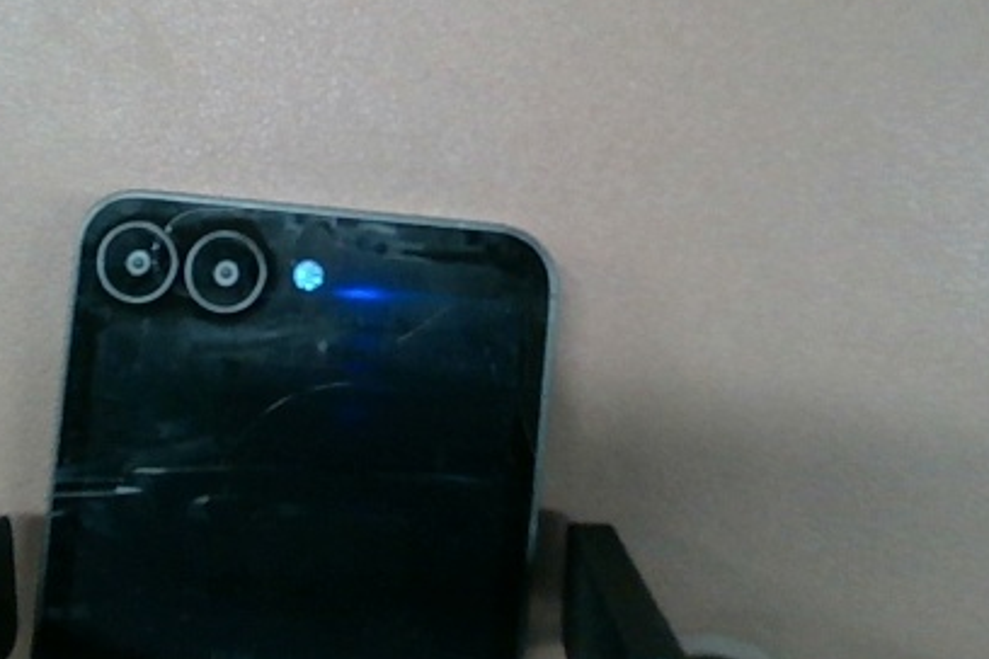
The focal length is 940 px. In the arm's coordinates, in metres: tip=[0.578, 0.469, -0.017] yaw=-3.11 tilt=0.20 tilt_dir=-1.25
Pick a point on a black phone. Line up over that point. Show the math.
Black phone: pixel (287, 480)
Spot straight below the gripper: (298, 546)
Error right in the picture ≈ 0.001 m
Error up in the picture ≈ 0.016 m
Picture right, in the arm's axes = (cos(yaw), sin(yaw)) = (cos(-3.11), sin(-3.11)) = (-1.000, -0.032)
Picture up, in the arm's axes = (-sin(yaw), cos(yaw)) = (0.032, -1.000)
Move = error right × picture right + error up × picture up = 0.001 × (-1.000, -0.032) + 0.016 × (0.032, -1.000) = (0.000, -0.016) m
New position = tip + move = (0.578, 0.469) + (0.000, -0.016) = (0.578, 0.453) m
Distance to move = √(0.000² + (-0.016)²) = 0.016 m
Lined up before the move (within 0.02 m)? 0.016 < 0.02, so yes
